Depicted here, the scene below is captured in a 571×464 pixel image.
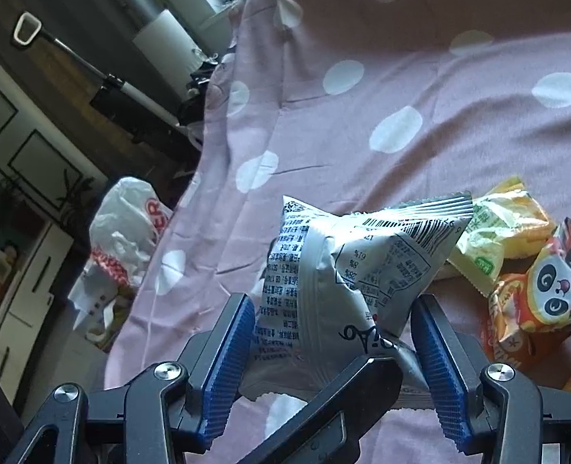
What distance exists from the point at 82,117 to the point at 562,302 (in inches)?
82.58

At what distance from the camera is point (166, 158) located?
1.68m

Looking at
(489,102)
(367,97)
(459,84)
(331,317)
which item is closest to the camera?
(331,317)

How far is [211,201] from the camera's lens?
510 millimetres

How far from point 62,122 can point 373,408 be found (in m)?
2.25

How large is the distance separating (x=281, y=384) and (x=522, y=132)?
30.2 cm

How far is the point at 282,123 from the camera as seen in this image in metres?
0.52

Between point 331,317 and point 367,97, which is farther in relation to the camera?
point 367,97

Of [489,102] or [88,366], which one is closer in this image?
[489,102]

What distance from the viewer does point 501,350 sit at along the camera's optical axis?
0.17 metres

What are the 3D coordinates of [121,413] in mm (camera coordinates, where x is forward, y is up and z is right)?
(71, -42, -39)

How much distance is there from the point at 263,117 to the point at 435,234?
48.6 cm

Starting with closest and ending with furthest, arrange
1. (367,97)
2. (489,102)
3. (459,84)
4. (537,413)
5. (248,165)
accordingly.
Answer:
(537,413) < (489,102) < (459,84) < (367,97) < (248,165)

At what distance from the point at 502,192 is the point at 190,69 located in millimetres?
1080

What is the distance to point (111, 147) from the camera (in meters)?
1.84

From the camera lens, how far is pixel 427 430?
0.19m

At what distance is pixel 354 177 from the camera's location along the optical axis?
0.37 m

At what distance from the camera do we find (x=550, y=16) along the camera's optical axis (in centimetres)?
32.0

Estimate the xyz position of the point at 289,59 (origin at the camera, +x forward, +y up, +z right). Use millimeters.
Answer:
(547, 280, 2)

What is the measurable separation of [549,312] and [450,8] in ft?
1.51

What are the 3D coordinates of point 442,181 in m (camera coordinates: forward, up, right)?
(0.303, 0.044, 0.141)

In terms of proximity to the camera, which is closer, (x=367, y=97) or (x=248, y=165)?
(x=367, y=97)

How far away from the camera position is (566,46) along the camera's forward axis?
11.25 inches
